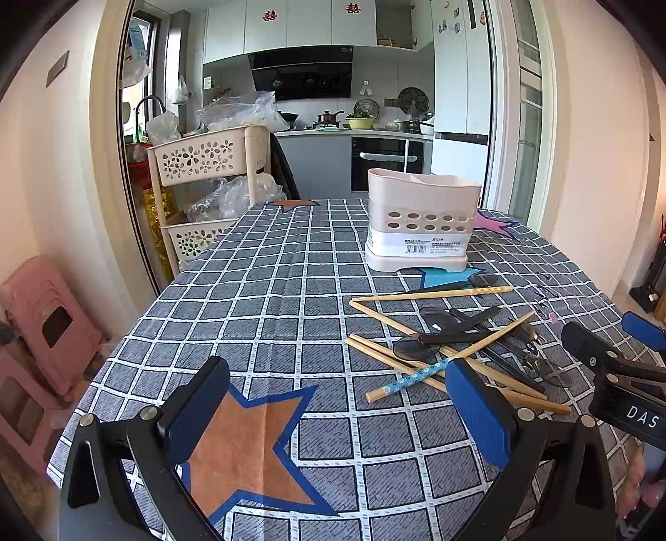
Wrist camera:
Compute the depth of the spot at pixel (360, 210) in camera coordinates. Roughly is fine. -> 59 centimeters
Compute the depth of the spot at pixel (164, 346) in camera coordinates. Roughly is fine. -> 23 centimeters
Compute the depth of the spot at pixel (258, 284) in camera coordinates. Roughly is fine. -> 32 centimeters
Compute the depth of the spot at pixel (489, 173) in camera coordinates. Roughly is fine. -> 63 centimeters
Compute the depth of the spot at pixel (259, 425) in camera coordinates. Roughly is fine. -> 16 centimeters
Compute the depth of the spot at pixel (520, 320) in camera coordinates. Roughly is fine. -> 23 centimeters
